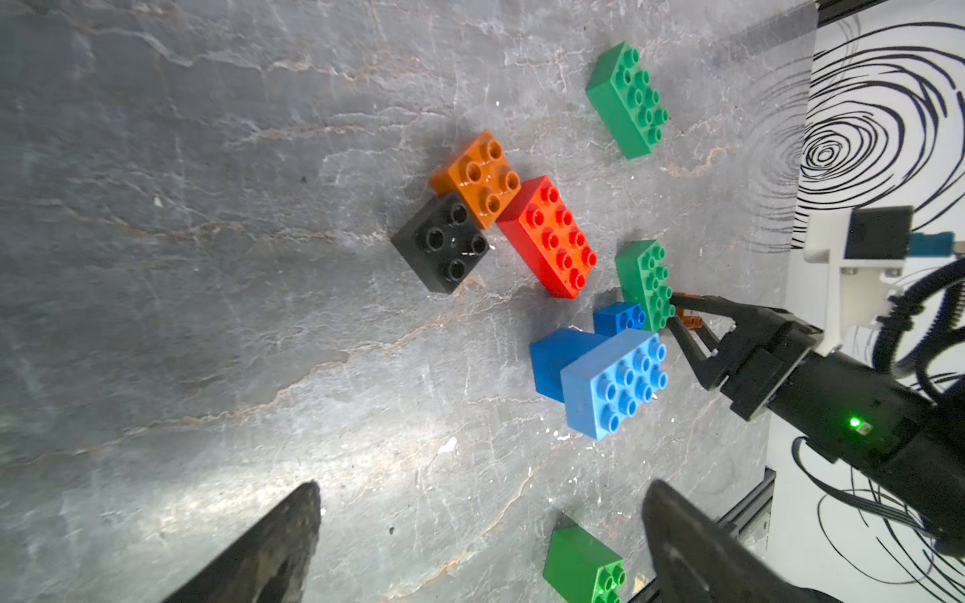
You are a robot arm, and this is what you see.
1. distance left right from fingers to the black square @ (443, 241)?
Left by 0.6 inches
2. Shift the hand to face the orange square @ (478, 178): how much over and up or down?
Left by 0.0 inches, then up by 2.6 inches
3. Camera frame question: should the TCP go up or down to point at the black square @ (443, 241)?
Up
